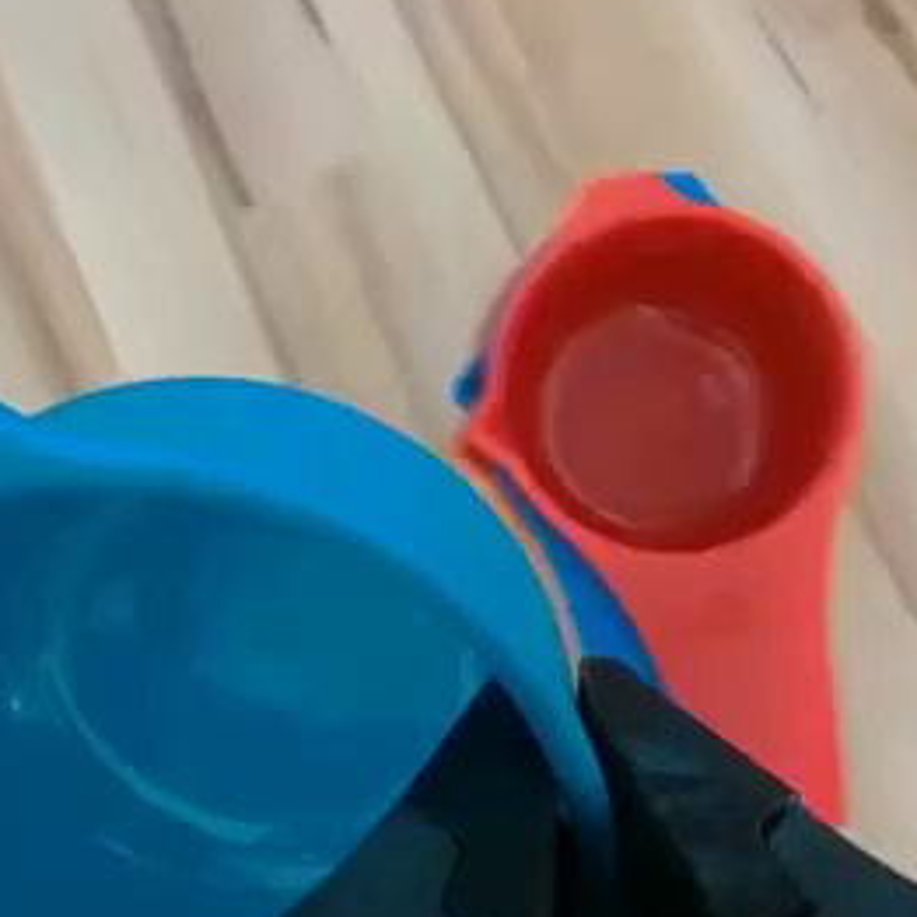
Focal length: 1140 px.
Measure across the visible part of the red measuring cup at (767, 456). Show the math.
Real span ~ 6.7 cm
Edges: (611, 591), (860, 376)
Span in pixels = sqrt((860 - 611)**2 + (591 - 376)**2) = 329 px
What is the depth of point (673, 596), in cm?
23.1
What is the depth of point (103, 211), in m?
0.324
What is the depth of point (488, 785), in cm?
7.7
